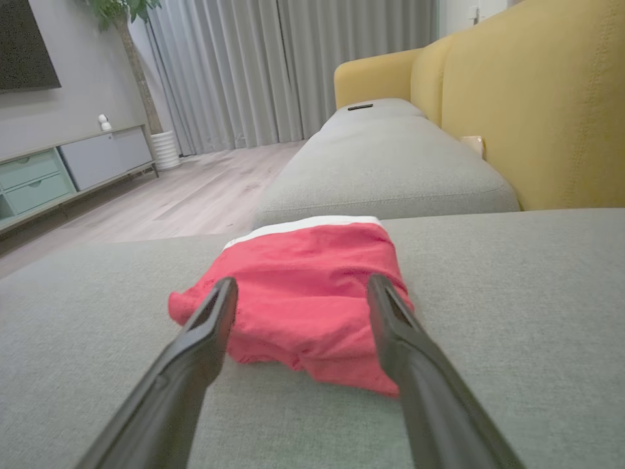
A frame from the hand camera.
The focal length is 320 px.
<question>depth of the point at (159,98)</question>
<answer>About 3828 mm from the camera.</answer>
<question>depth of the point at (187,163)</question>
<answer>About 3633 mm from the camera.</answer>
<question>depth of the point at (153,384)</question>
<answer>About 66 mm from the camera.</answer>
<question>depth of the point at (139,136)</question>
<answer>About 2924 mm from the camera.</answer>
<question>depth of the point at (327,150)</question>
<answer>About 1004 mm from the camera.</answer>
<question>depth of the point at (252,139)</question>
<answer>About 3980 mm from the camera.</answer>
